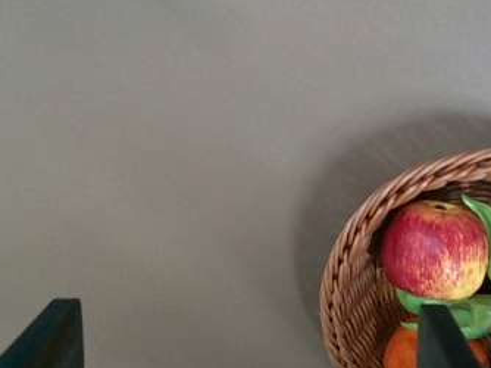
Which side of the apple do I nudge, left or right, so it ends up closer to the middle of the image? right
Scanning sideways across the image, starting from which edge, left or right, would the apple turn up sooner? right
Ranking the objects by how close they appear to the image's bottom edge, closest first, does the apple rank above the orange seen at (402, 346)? no
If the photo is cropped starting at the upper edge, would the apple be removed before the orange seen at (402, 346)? yes
